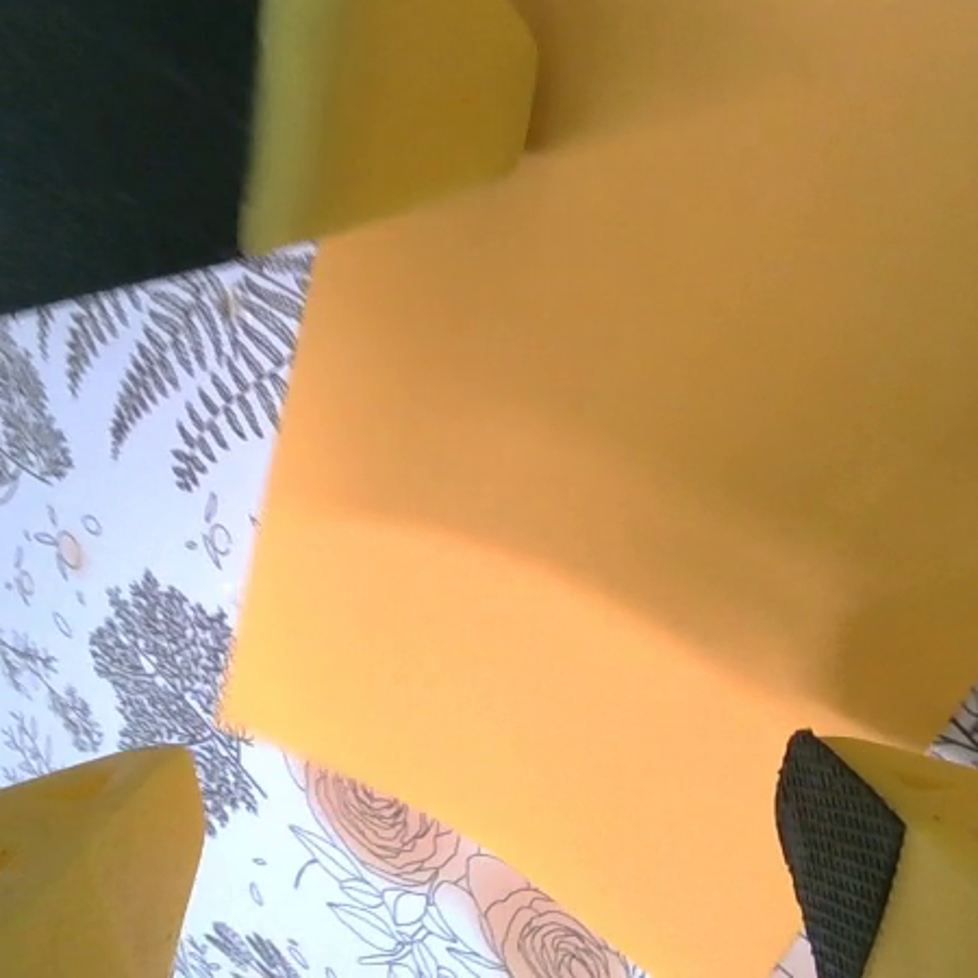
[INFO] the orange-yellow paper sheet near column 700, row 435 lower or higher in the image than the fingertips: higher
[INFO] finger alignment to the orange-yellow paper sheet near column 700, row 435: 0.027 m right, then 0.028 m up
